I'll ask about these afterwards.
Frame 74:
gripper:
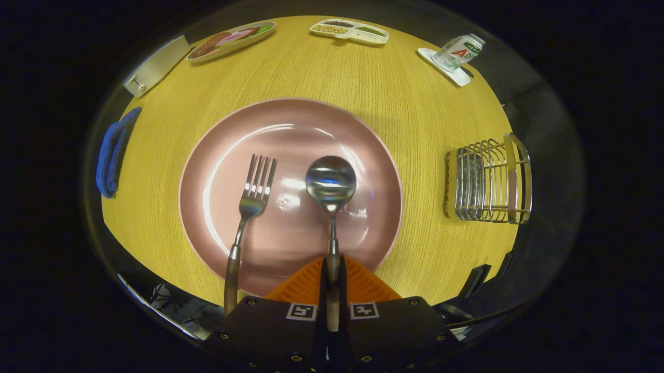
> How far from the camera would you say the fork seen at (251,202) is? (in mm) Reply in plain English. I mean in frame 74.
It's 136 mm away.
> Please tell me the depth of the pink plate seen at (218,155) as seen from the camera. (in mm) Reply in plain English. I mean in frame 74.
Looks like 133 mm.
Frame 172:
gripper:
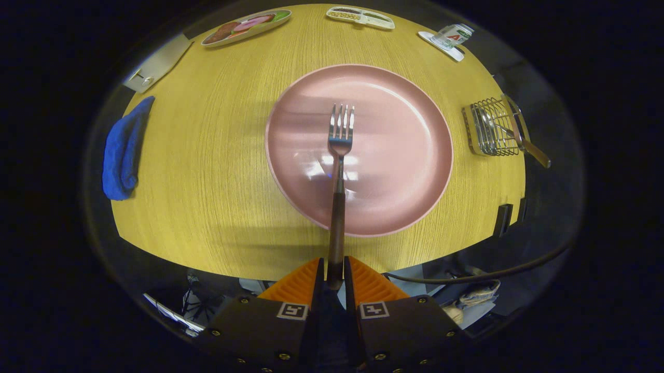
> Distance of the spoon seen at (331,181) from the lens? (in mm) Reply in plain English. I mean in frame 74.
The depth is 137 mm.
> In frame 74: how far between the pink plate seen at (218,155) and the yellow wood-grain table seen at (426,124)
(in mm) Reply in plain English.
Around 254 mm.
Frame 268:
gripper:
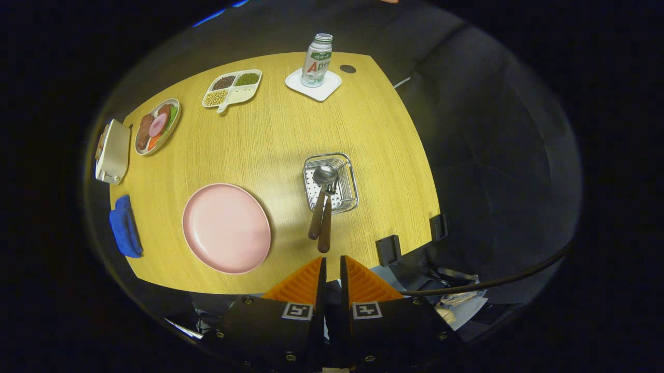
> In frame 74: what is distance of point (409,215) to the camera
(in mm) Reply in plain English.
175 mm, roughly.
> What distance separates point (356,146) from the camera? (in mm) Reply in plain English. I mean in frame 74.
Depth: 151 mm.
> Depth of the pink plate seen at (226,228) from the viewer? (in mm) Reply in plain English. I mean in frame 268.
The depth is 281 mm.
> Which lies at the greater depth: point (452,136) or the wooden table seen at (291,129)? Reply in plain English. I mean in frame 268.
That would be point (452,136).
